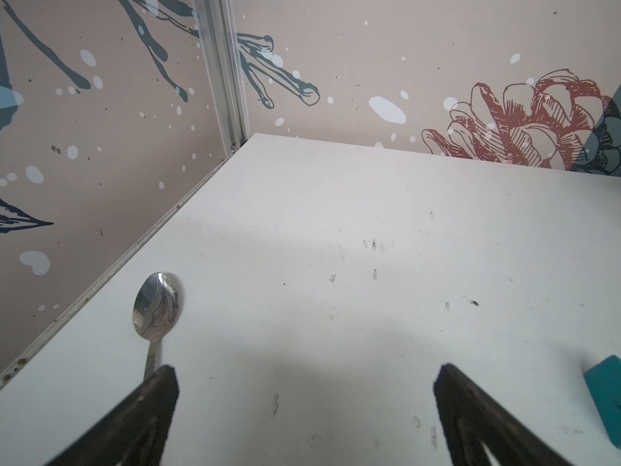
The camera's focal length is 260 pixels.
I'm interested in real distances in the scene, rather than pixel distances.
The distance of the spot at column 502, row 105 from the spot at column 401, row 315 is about 354 mm.
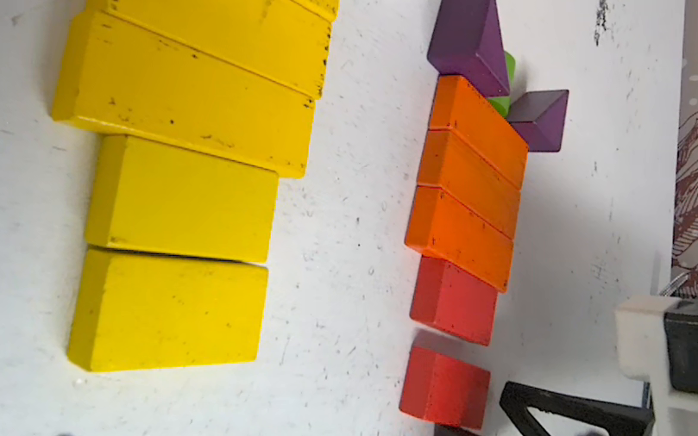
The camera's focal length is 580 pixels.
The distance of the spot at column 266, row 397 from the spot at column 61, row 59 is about 137 mm.
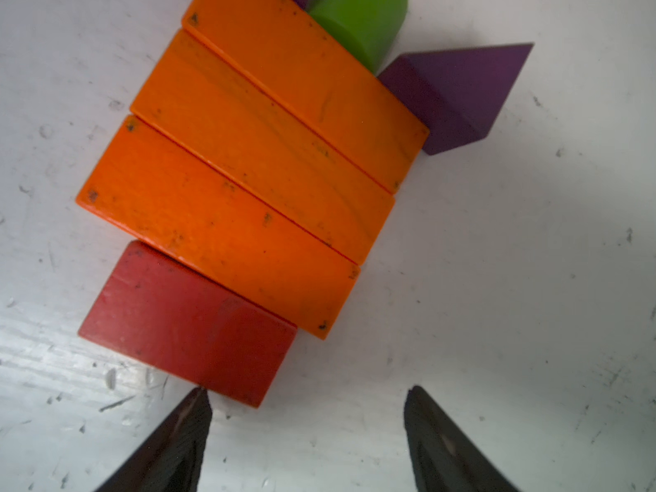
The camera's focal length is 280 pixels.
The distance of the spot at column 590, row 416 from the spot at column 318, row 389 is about 185 mm.
